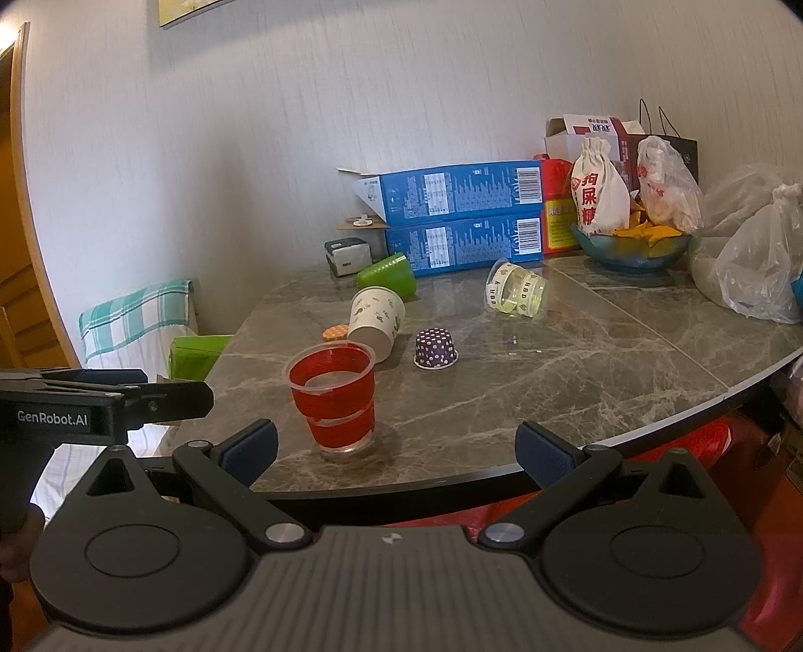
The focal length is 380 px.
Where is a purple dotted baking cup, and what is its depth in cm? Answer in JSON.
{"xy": [435, 348], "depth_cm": 38.8}
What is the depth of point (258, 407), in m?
0.377
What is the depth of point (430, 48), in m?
0.728
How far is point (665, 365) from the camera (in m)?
0.310
